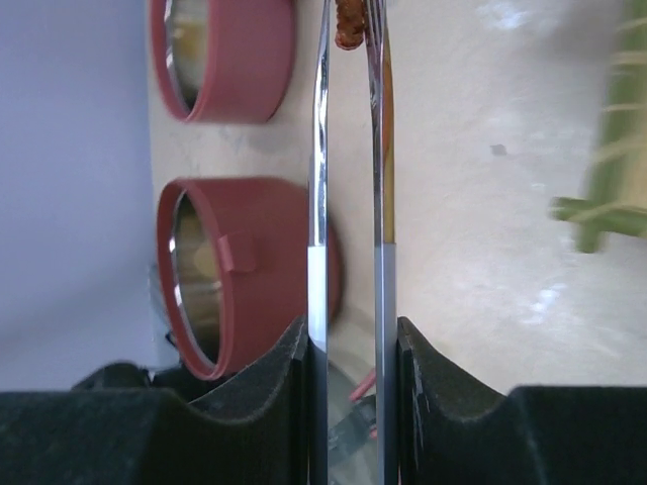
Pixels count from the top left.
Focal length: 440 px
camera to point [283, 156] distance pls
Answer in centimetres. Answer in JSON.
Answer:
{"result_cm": 38}
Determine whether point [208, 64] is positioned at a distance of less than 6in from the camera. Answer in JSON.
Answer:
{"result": false}
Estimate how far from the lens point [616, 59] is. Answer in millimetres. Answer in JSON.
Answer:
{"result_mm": 159}
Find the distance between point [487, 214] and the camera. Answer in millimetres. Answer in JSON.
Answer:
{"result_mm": 216}
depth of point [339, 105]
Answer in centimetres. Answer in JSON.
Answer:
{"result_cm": 31}
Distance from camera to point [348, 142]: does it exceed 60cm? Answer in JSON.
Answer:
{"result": false}
